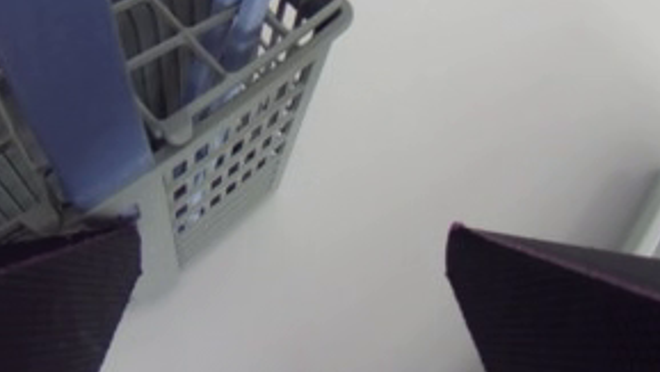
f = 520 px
**Question:** Range to the point at (x=145, y=195) in cm?
**Answer:** 10.9

**Question:** How long would a straight line from the point at (x=161, y=208) to the point at (x=190, y=284) be in cm?
**Answer:** 9.6

**Question:** Quick check: how far is the point at (x=145, y=195) from the point at (x=74, y=28) in cm?
**Answer:** 5.3

